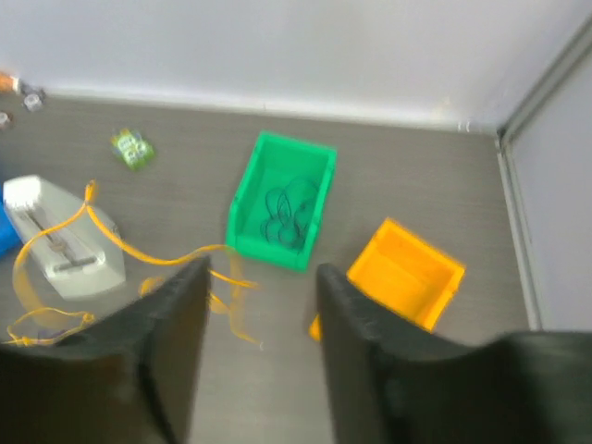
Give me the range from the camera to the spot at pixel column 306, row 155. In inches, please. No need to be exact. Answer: 24
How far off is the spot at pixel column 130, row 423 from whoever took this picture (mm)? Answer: 65
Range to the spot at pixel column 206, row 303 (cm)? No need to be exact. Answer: 14
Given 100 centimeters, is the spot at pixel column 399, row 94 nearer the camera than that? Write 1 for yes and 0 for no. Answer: 1
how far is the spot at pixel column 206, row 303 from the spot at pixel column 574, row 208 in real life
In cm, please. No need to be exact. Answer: 62
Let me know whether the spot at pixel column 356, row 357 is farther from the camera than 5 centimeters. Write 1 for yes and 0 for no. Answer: 1
